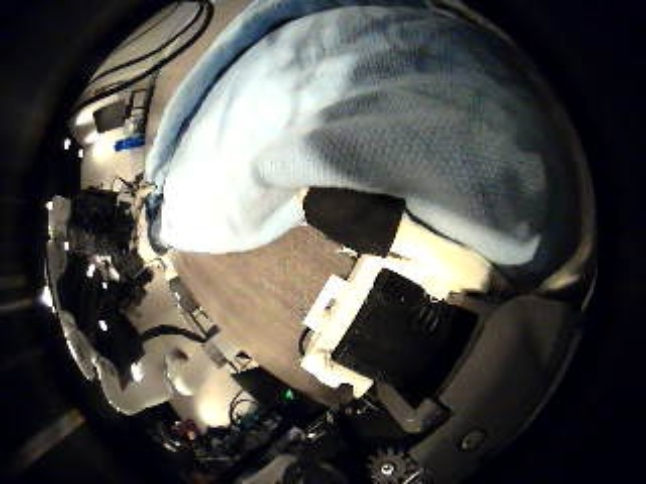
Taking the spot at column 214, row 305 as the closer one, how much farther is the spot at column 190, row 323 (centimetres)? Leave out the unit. 188.9
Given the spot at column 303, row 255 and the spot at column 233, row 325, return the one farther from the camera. spot at column 233, row 325
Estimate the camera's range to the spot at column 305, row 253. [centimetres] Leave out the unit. 7.1
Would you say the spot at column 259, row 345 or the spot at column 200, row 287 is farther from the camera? spot at column 200, row 287
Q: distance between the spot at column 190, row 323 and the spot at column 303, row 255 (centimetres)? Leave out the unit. 358.5
